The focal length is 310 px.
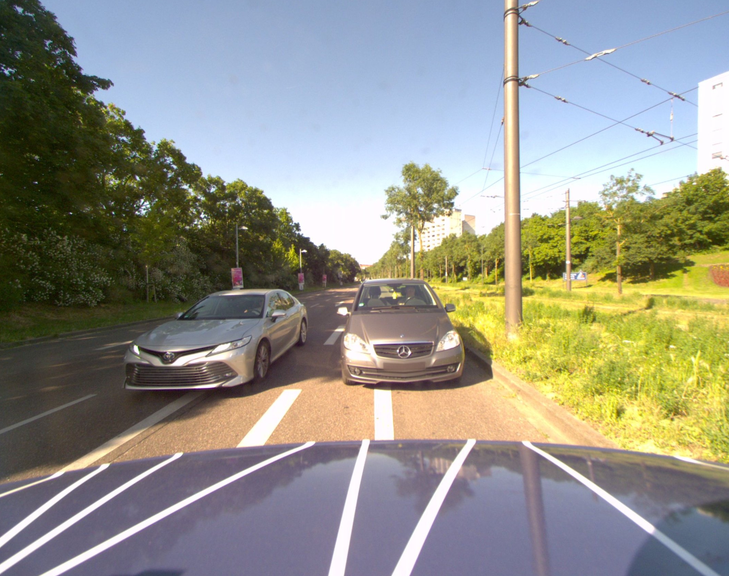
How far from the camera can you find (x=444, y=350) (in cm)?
427

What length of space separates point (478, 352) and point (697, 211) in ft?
154

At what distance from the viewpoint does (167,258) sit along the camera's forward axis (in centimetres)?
1911

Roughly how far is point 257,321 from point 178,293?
1805 centimetres

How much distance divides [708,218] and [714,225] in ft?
17.3

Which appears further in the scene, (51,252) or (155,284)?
(155,284)

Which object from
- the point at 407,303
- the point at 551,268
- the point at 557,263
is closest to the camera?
the point at 407,303

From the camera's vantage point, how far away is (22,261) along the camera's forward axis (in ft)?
44.2

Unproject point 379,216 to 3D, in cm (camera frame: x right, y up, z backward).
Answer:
(101, 476, -2075)

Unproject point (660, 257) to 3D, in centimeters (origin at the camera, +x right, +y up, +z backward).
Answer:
(3040, 309, -3181)

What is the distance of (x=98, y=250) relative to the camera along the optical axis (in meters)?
18.3

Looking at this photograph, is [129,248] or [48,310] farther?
[129,248]

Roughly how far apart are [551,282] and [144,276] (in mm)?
51817

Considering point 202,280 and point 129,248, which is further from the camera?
point 202,280

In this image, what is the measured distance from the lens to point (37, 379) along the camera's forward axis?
20.1 ft

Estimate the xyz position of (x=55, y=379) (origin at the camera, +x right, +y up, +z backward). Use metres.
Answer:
(-5.90, -1.74, -6.03)

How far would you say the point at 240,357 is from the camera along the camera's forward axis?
174 inches

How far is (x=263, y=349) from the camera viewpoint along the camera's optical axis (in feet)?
17.0

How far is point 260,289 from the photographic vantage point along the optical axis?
111 ft

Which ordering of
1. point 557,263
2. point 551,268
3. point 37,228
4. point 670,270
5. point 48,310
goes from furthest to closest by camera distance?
point 551,268
point 557,263
point 670,270
point 37,228
point 48,310

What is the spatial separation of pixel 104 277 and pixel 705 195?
5604cm

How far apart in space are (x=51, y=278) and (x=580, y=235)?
187 ft

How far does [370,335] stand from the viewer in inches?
175
